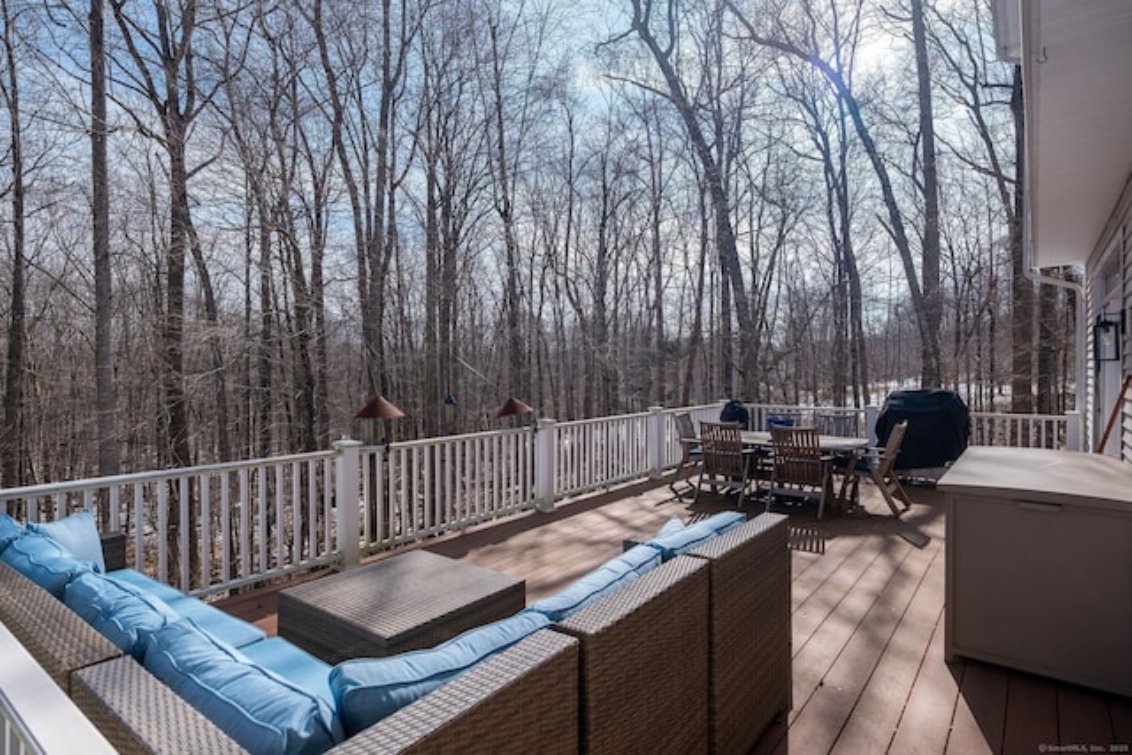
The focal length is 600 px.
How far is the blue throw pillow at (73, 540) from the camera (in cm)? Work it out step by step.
Edge pixels: (34, 523), (103, 572)
Actual span: about 37.8 cm
Apparent span = sqrt((103 - 34)^2 + (572 - 523)^2) = 85 px
Depth = focal length * actual span / apparent span = 600 * 37.8 / 85 = 266.8 cm
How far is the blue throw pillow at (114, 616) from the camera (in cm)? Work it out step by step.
Edge pixels: (66, 585), (144, 649)
Actual span: about 28.4 cm
Apparent span = sqrt((144 - 66)^2 + (649 - 585)^2) = 101 px
Depth = focal length * actual span / apparent span = 600 * 28.4 / 101 = 168.7 cm
